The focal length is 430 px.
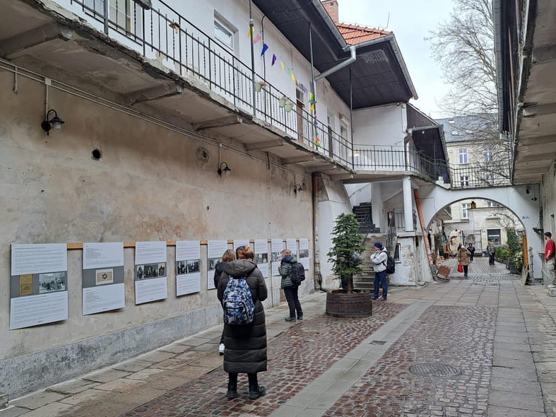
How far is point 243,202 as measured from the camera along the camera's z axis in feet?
33.9

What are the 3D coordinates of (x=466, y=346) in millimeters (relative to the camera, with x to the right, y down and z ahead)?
(3068, 2246, 6892)

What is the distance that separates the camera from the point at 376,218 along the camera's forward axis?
19578 mm

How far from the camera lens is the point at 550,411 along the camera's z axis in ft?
13.8

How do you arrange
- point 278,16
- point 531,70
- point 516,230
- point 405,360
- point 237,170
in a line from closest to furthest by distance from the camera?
point 531,70 < point 405,360 < point 237,170 < point 278,16 < point 516,230

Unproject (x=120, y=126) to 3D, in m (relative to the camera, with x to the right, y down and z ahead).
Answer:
(-2.51, -1.30, 6.84)

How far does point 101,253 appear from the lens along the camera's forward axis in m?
6.25

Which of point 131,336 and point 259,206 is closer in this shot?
point 131,336

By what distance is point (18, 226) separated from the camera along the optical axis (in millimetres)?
5203

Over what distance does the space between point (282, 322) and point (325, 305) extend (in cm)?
254

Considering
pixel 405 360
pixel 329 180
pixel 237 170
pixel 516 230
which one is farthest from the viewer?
pixel 516 230

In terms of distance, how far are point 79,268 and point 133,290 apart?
3.57 feet

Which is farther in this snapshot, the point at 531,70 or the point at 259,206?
the point at 259,206

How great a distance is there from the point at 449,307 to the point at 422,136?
40.4 feet

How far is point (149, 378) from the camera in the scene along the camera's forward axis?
225 inches

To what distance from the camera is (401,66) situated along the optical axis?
15.8 m

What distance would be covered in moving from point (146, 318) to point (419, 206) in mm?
16005

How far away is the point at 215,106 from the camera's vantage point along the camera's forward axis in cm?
755

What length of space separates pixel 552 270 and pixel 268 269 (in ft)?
29.2

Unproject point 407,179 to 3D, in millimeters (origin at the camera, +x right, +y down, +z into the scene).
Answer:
(5225, -1149, 17097)

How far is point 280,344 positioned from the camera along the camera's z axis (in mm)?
7422

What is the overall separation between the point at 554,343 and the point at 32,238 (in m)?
7.94

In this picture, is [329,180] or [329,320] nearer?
[329,320]
